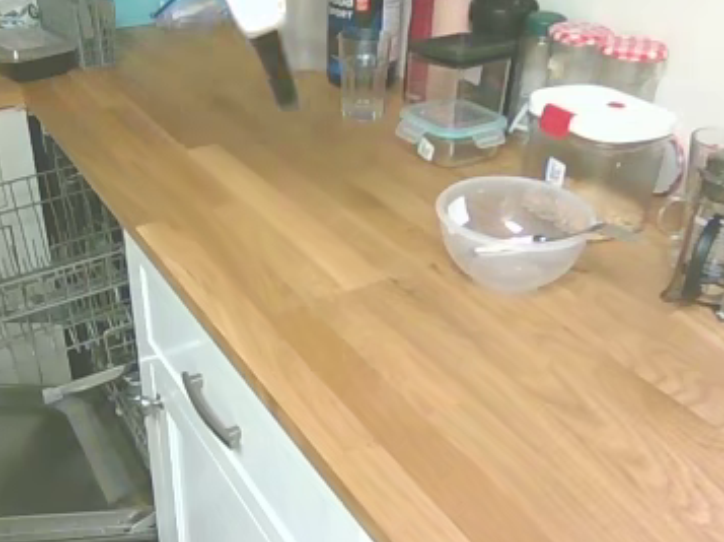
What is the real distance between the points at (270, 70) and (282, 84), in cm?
2.1
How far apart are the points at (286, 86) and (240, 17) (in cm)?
11.4
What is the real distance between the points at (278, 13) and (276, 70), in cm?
8.5
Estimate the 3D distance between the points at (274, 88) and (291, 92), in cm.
1.7
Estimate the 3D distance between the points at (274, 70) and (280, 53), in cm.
1.7
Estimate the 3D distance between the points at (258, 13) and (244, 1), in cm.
1.5
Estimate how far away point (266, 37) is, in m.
0.667
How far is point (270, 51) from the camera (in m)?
0.679
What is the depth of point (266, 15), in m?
0.612
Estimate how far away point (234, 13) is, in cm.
60.7
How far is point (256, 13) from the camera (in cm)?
60.9
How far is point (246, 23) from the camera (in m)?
0.613
